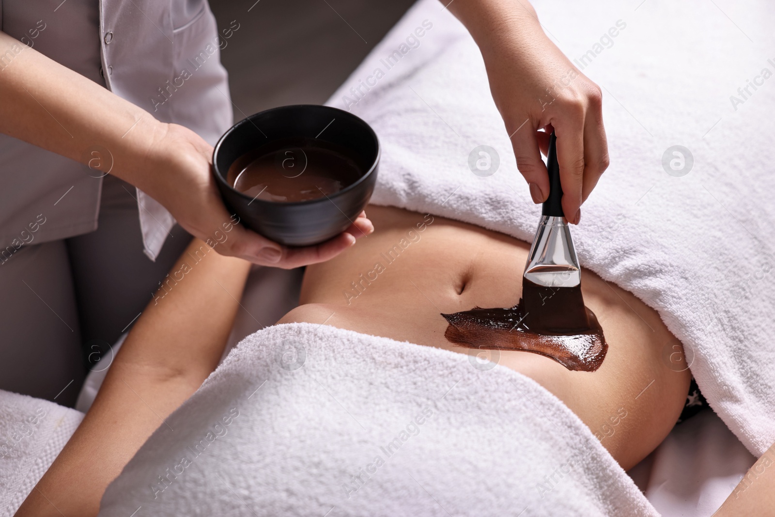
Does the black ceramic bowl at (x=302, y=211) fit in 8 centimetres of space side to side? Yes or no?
no
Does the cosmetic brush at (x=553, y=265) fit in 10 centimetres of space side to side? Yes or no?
yes
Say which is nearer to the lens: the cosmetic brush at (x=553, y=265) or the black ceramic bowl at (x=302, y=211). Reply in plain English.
In the depth comparison of the cosmetic brush at (x=553, y=265) and the black ceramic bowl at (x=302, y=211), the closer one is the black ceramic bowl.
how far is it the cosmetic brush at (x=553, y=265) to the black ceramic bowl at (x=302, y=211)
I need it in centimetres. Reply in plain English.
distance from the cosmetic brush at (x=553, y=265) to the black ceramic bowl at (x=302, y=211) is roughly 23.4 centimetres
